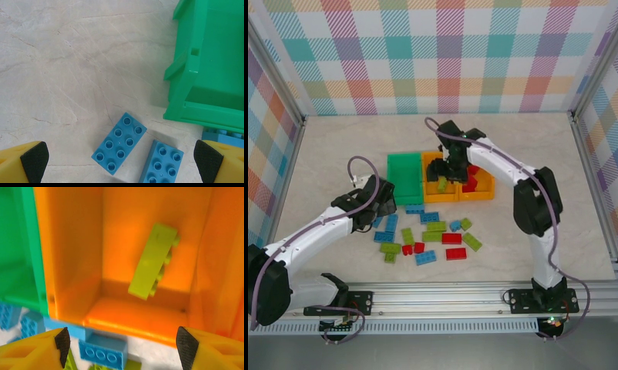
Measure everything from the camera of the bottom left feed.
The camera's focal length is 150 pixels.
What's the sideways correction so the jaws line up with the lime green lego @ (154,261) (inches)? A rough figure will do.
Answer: Maybe 1 inch to the right.
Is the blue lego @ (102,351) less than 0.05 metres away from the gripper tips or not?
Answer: No
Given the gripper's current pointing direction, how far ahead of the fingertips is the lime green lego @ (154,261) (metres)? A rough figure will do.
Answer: Close to 0.05 metres.
